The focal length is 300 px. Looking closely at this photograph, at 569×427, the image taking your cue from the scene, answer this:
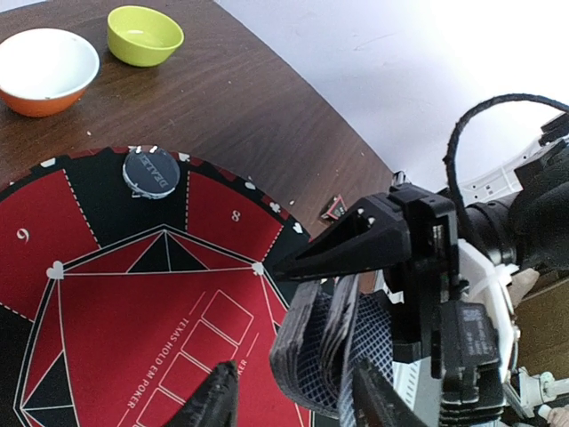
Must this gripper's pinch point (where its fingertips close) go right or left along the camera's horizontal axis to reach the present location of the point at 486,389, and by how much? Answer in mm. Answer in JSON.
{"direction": "right", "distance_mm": 65}

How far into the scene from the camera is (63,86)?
23.2cm

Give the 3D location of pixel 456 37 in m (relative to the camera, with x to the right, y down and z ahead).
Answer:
(0.363, -0.410, 0.511)

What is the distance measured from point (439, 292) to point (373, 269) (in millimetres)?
42

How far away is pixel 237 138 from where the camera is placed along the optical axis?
0.402 m

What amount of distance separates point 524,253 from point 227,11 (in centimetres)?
83.1

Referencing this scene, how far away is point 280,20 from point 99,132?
22.50 inches

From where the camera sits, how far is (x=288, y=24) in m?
0.627

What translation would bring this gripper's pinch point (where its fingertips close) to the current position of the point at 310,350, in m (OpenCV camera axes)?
(0.006, 0.002, 0.026)

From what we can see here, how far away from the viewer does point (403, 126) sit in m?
0.685

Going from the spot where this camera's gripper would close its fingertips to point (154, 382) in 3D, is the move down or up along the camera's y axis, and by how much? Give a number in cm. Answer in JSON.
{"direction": "down", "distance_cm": 7.6}

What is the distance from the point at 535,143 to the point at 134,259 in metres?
0.554

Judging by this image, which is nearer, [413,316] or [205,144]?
[413,316]

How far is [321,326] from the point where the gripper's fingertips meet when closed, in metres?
0.040

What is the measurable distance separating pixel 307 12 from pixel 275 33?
0.099 m

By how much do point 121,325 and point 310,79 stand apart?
68.6cm

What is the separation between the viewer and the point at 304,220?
0.412 meters

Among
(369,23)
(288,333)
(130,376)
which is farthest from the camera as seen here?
(369,23)

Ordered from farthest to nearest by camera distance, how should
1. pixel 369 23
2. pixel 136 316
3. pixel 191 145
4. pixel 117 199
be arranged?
pixel 369 23, pixel 191 145, pixel 117 199, pixel 136 316

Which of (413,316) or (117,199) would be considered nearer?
(413,316)

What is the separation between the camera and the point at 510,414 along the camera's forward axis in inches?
26.33

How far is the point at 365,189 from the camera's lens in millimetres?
576

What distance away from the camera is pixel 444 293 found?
0.487 feet

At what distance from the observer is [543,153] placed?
0.546ft

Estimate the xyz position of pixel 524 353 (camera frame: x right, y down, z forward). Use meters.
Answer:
(1.995, 1.134, 1.885)

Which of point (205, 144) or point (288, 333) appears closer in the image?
point (288, 333)

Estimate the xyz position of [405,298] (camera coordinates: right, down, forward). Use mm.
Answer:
(67, 45, 167)
